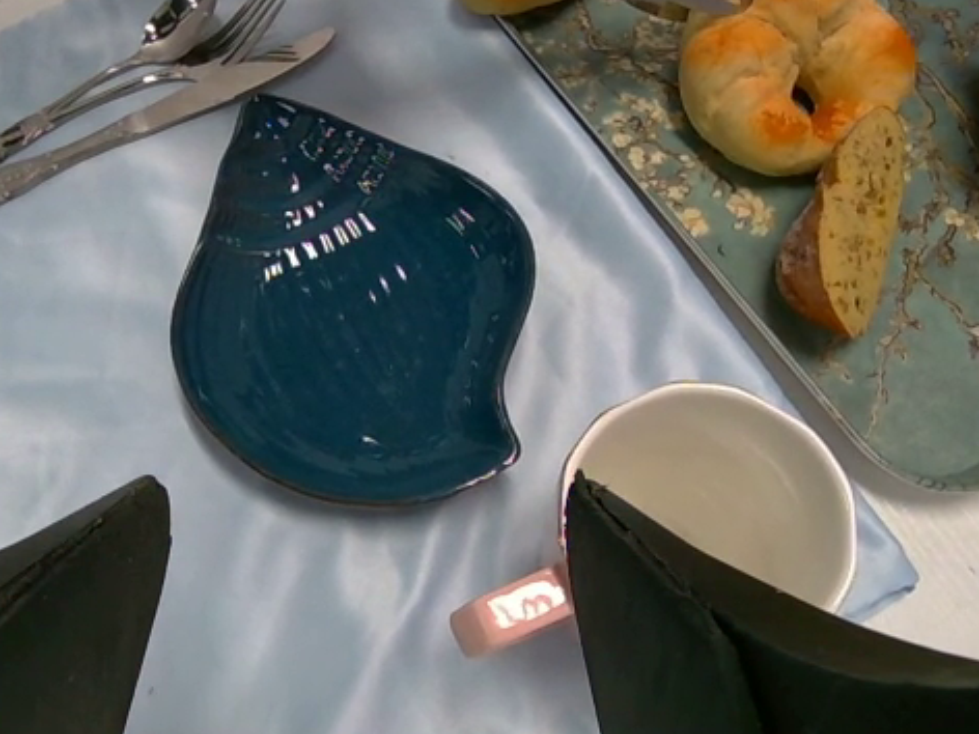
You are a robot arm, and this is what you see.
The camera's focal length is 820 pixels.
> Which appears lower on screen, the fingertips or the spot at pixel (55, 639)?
The spot at pixel (55, 639)
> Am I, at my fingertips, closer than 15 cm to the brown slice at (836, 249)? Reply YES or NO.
NO
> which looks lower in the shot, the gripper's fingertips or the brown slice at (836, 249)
The gripper's fingertips
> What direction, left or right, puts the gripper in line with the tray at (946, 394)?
Right
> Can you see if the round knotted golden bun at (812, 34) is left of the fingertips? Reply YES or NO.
NO
